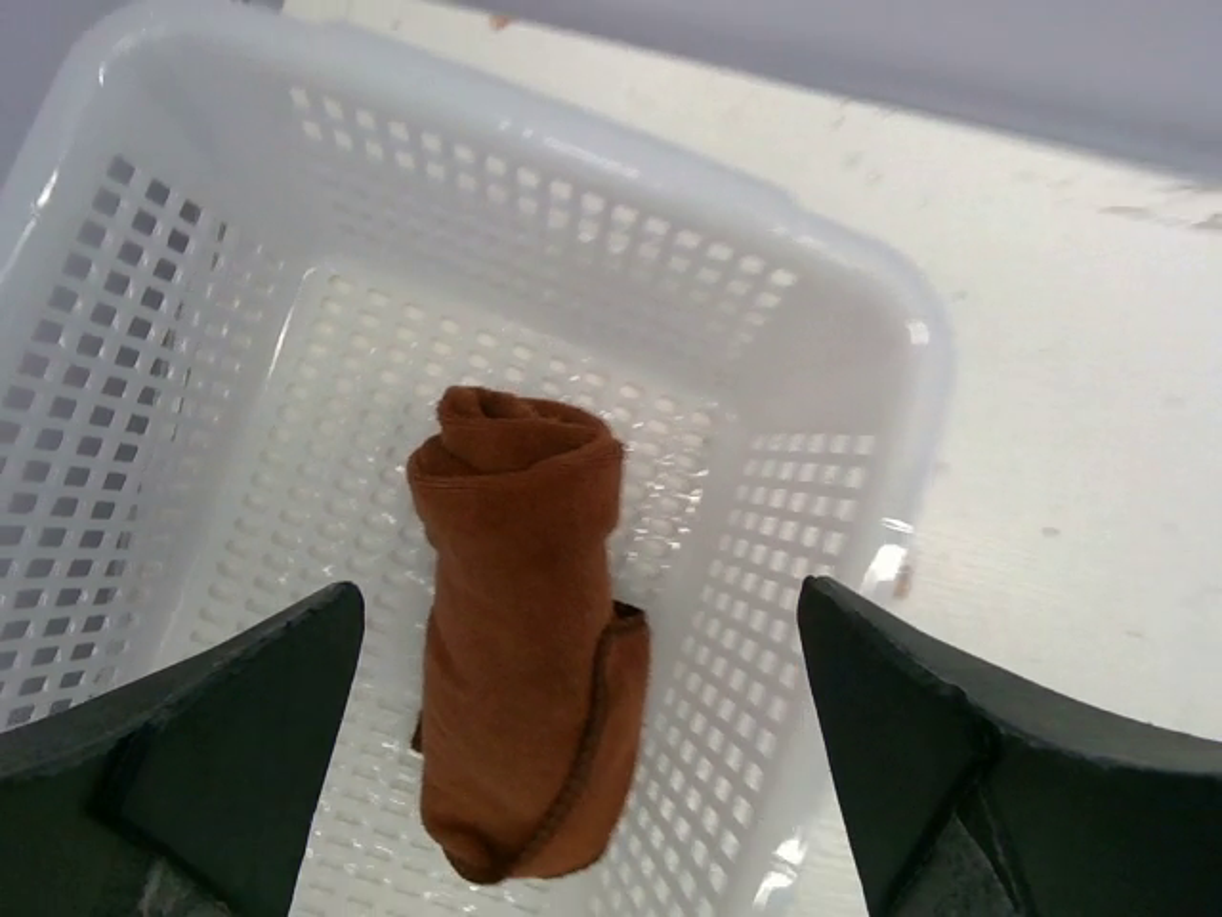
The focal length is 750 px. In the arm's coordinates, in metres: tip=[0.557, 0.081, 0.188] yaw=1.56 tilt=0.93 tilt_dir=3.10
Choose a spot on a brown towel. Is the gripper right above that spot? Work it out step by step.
Brown towel: pixel (537, 663)
Where the gripper would land: (581, 567)
Error right in the image ≈ -0.013 m
Error up in the image ≈ -0.029 m
Image right, in the arm's axes = (cos(yaw), sin(yaw)) = (cos(1.56), sin(1.56)) = (0.011, 1.000)
Image up, in the arm's axes = (-sin(yaw), cos(yaw)) = (-1.000, 0.011)
Move = error right * image right + error up * image up = -0.013 * (0.011, 1.000) + (-0.029) * (-1.000, 0.011) = (0.029, -0.013) m
Goal = tip + move = (0.557, 0.081) + (0.029, -0.013) = (0.586, 0.068) m
Distance to move = sqrt(0.029^2 + (-0.013)^2) = 0.032 m
Lined up (within 0.02 m)? 0.032 >= 0.02, so no
